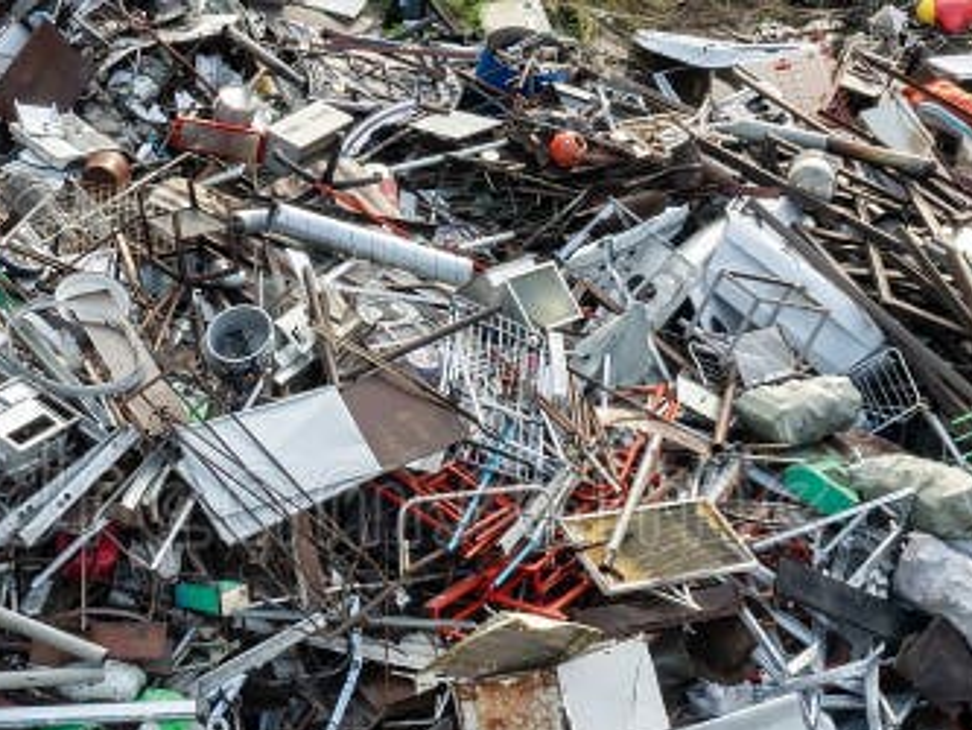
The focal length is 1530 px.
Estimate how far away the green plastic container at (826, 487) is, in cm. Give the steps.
Opposite edges: (783, 471), (861, 500)
Real size ≈ 42.9 cm
Size in the image = √((861 - 783)² + (500 - 471)²) = 83 px
Distance from the camera = focal length · real size / size in the image = 1530 · 42.9 / 83 = 790.8 cm
